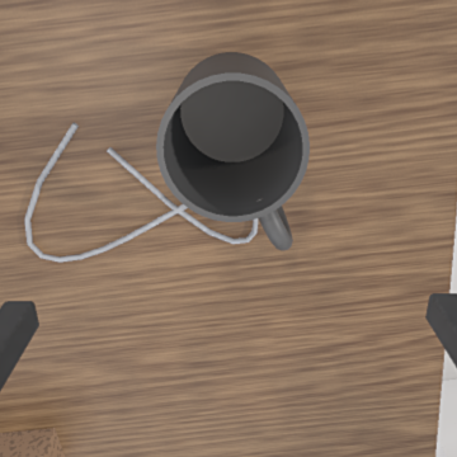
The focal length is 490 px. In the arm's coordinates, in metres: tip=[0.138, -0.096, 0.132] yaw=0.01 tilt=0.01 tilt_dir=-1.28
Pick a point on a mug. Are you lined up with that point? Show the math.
Mug: at (235, 144)
Where the gripper would land: (231, 134)
Gap right in the image ≈ 0.002 m
Gap up in the image ≈ -0.006 m
Image right, in the arm's axes = (cos(yaw), sin(yaw)) = (cos(0.01), sin(0.01)) = (1.000, 0.010)
Image up, in the arm's axes = (-sin(yaw), cos(yaw)) = (-0.010, 1.000)
Move = gap right * image right + gap up * image up = 0.002 * (1.000, 0.010) + (-0.006) * (-0.010, 1.000) = (0.002, -0.006) m
Goal = tip + move = (0.138, -0.096) + (0.002, -0.006) = (0.140, -0.102) m
Length of the move = sqrt(0.002^2 + (-0.006)^2) = 0.006 m
Lined up (within 0.02 m)? 0.006 < 0.02, so yes
